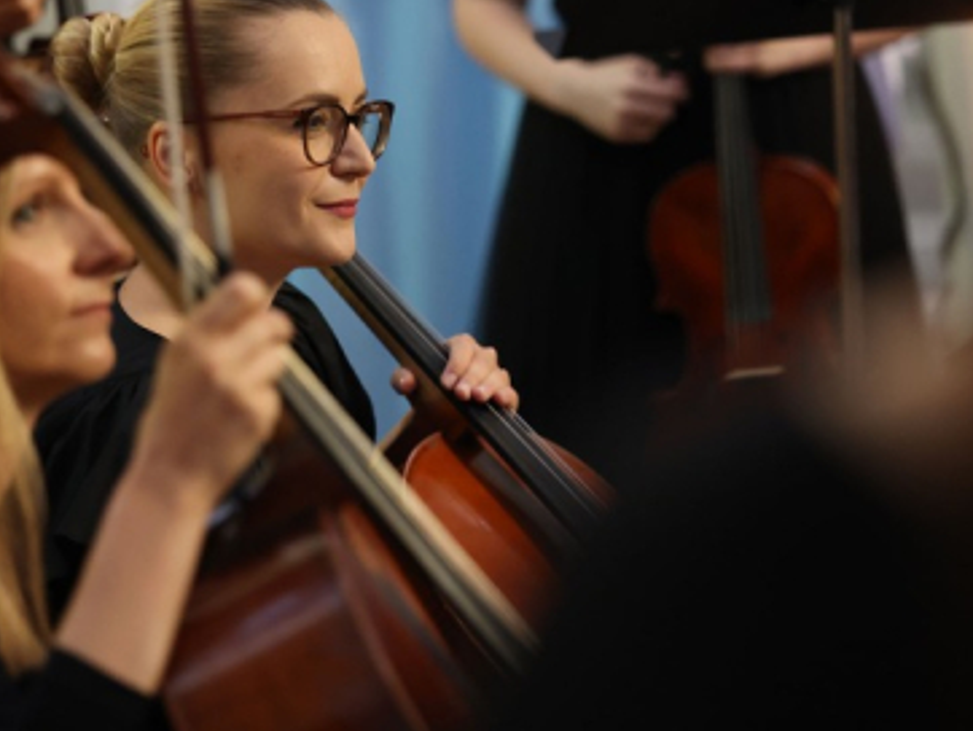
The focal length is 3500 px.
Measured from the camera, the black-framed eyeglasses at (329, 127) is 8.8 feet away.
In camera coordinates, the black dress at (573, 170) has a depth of 11.0 feet.
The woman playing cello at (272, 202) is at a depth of 8.7 feet.
